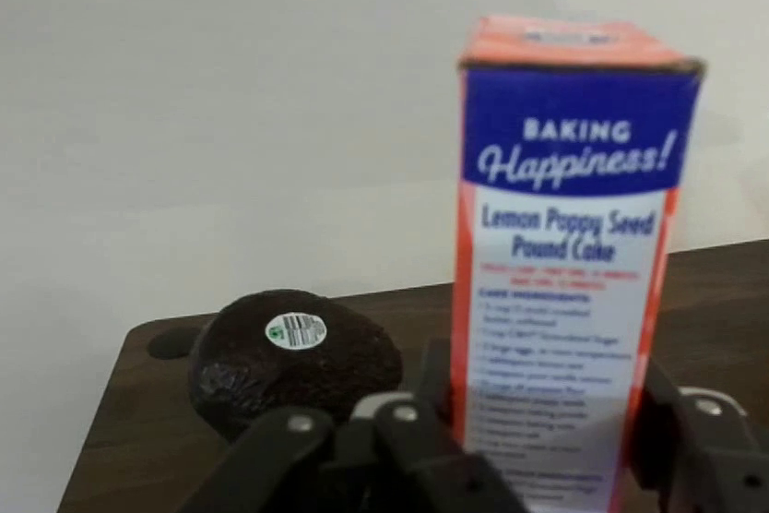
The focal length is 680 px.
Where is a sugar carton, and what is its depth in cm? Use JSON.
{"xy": [565, 276], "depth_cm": 12.2}
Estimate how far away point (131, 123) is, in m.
0.46
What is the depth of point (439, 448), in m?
0.11
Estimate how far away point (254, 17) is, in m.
0.45
